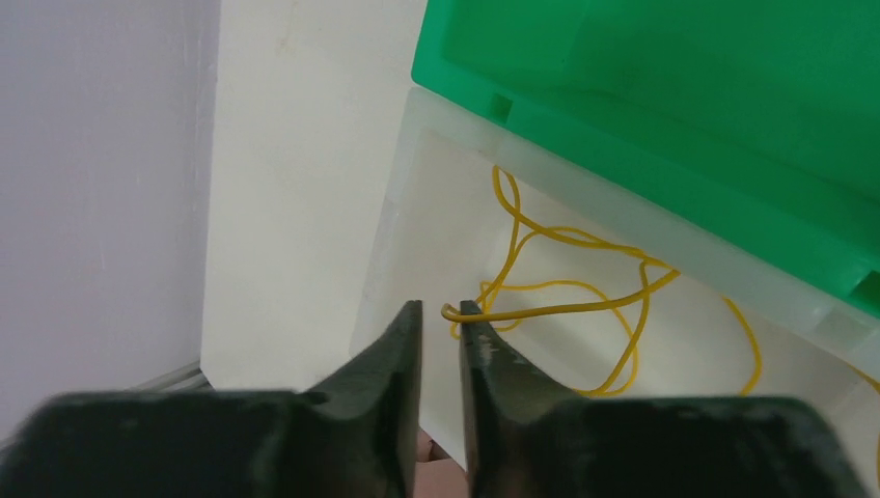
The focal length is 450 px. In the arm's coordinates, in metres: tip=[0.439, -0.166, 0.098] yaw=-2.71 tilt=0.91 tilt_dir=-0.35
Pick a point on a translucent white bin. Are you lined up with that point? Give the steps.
Translucent white bin: pixel (444, 223)
Going straight down, the gripper lands at: (559, 252)
Error right in the image ≈ -0.026 m
Error up in the image ≈ 0.018 m
Image right, in the arm's axes = (cos(yaw), sin(yaw)) = (cos(-2.71), sin(-2.71)) = (-0.908, -0.418)
Image up, in the arm's axes = (-sin(yaw), cos(yaw)) = (0.418, -0.908)
Move = error right × image right + error up × image up = -0.026 × (-0.908, -0.418) + 0.018 × (0.418, -0.908) = (0.031, -0.005) m
New position = tip + move = (0.439, -0.166) + (0.031, -0.005) = (0.470, -0.171) m
Distance to move = √(0.031² + (-0.005)²) = 0.031 m
Lined up (within 0.02 m)? 0.031 ≥ 0.02, so no
